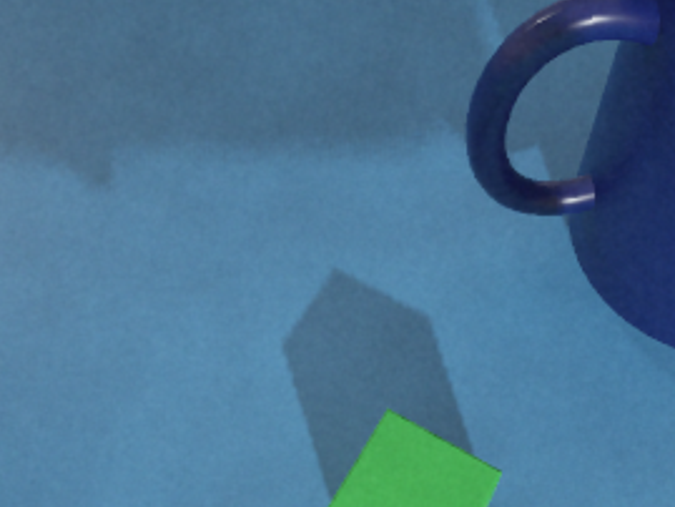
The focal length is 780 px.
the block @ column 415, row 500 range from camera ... 0.168 m
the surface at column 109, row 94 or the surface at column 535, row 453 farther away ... the surface at column 109, row 94
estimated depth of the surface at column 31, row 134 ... 0.275 m
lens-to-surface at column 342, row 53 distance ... 0.282 m
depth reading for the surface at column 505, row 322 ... 0.225 m
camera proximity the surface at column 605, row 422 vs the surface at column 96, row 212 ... the surface at column 605, row 422
